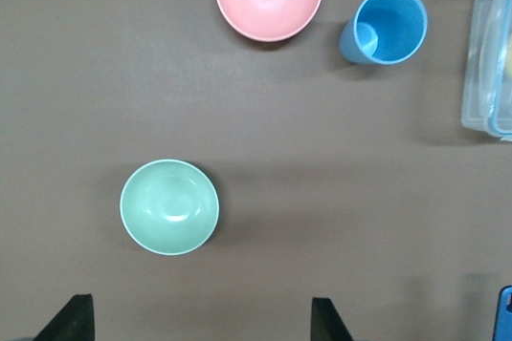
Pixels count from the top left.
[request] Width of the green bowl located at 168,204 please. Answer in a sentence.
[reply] The span of the green bowl located at 168,204 from edge to edge is 13.4 cm.
